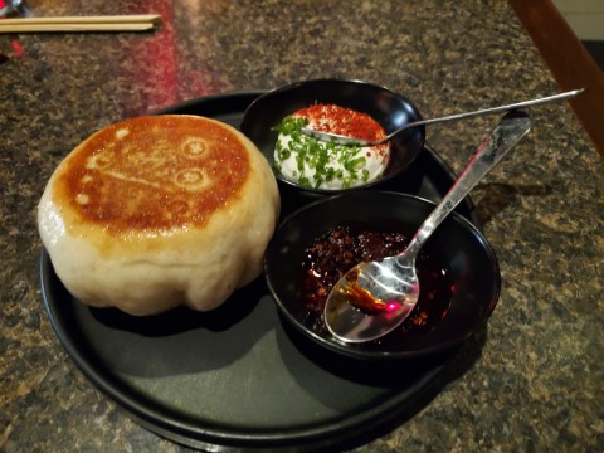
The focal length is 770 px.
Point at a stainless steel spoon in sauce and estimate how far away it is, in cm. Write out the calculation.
Pixel: (436, 121)
Opposite edges: (305, 134), (581, 91)
Size in pixels = √((581 − 305)² + (134 − 91)²) = 279 px
Real size ≈ 14.0 cm
Distance = focal length × real size / size in pixels = 770 × 14.0 / 279 = 38.6 cm
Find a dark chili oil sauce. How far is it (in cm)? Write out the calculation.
Pixel: (369, 249)
Opposite edges: (302, 259), (451, 290)
Size in pixels = √((451 − 302)² + (290 − 259)²) = 152 px
Real size ≈ 6.6 cm
Distance = focal length × real size / size in pixels = 770 × 6.6 / 152 = 33.4 cm
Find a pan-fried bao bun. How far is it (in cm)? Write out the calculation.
Pixel: (159, 214)
Opposite edges: (43, 237), (277, 191)
Size in pixels = √((277 − 43)² + (237 − 191)²) = 238 px
Real size ≈ 9.6 cm
Distance = focal length × real size / size in pixels = 770 × 9.6 / 238 = 31.1 cm
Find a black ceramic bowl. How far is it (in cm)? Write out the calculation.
Pixel: (438, 248)
Opposite edges: (269, 248), (498, 293)
Size in pixels = √((498 − 269)² + (293 − 248)²) = 233 px
Real size ≈ 9.8 cm
Distance = focal length × real size / size in pixels = 770 × 9.8 / 233 = 32.4 cm
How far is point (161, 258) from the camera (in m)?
0.296
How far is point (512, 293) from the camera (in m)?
0.346
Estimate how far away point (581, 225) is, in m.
0.374
